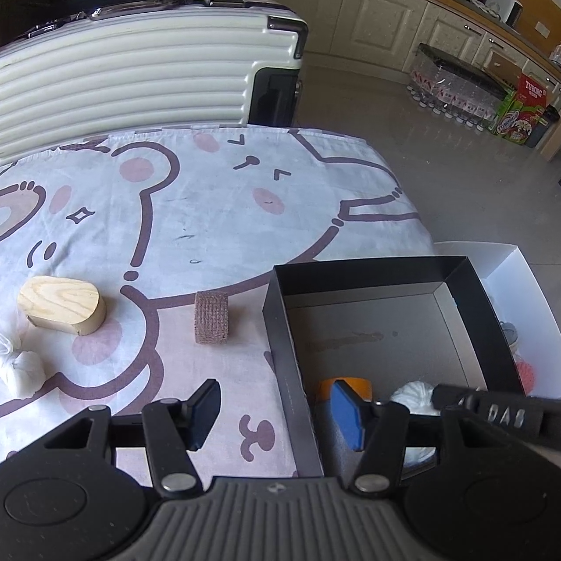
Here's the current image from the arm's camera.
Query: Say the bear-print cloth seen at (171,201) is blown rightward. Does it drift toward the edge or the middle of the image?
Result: the middle
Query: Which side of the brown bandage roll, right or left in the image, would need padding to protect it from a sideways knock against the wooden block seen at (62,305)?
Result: left
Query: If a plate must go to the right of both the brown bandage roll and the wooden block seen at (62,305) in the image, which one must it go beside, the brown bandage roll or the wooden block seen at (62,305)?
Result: the brown bandage roll
